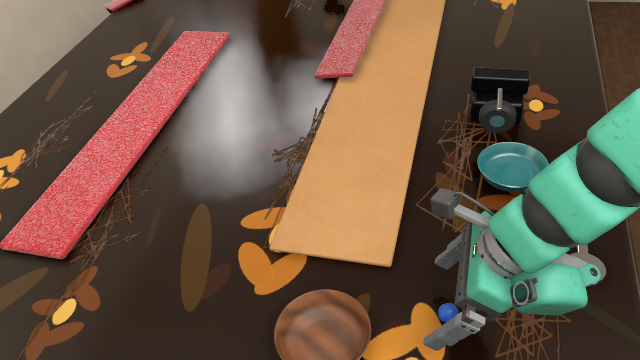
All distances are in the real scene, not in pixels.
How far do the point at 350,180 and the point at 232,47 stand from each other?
1.889 feet

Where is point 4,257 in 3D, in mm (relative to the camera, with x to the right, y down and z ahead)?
(-519, 128, 880)

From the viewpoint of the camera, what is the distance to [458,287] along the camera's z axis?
1.939ft

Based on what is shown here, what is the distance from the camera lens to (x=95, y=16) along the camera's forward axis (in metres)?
2.382

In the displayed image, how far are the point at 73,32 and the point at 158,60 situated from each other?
1.212 metres

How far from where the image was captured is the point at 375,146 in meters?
0.967

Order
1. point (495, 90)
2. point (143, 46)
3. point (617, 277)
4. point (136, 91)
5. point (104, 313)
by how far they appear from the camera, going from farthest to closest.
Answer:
point (143, 46), point (136, 91), point (495, 90), point (104, 313), point (617, 277)

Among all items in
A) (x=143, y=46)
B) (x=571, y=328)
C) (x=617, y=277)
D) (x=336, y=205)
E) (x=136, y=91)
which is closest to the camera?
(x=571, y=328)

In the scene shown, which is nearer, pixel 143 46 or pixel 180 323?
pixel 180 323

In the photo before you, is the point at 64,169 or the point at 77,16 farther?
the point at 77,16

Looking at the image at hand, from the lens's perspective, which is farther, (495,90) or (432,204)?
(495,90)

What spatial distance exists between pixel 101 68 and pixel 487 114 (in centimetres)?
92.3

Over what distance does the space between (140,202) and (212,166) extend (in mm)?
142

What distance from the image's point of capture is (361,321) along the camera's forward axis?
2.286 ft

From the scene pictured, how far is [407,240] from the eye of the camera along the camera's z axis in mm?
813

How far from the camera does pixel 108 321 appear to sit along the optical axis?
766 millimetres

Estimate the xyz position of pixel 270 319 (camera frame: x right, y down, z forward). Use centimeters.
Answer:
(-6.8, 19.3, 73.9)

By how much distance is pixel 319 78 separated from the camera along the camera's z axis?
1.157 meters

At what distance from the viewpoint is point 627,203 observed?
0.455 meters

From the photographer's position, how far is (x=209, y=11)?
1464mm

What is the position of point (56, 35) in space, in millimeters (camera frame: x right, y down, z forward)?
(-1072, -588, 2175)

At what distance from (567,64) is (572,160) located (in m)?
0.721

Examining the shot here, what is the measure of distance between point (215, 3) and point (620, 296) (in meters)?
1.234
